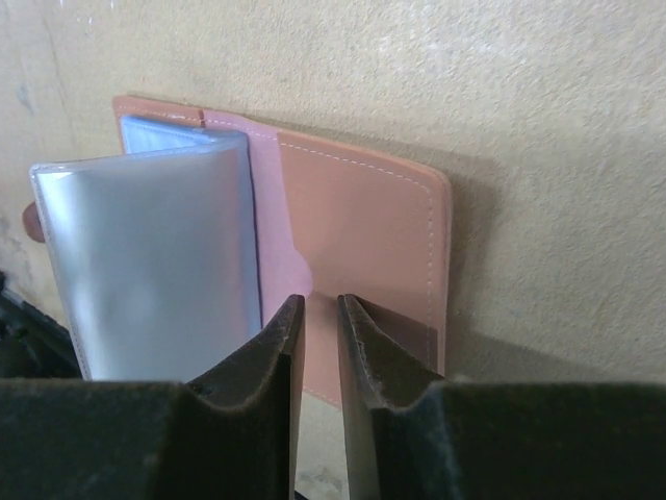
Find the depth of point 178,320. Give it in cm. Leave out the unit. 15.1
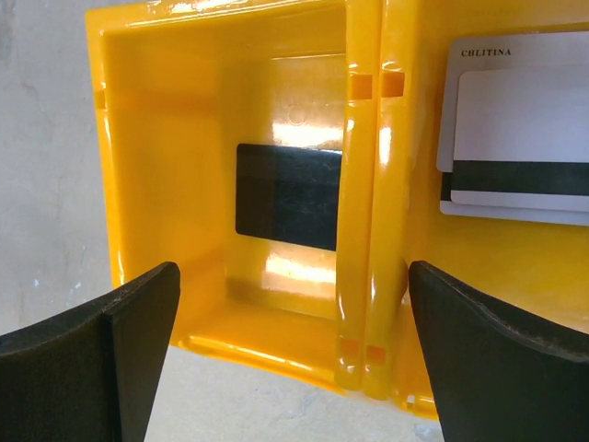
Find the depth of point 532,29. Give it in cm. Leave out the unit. 15.3
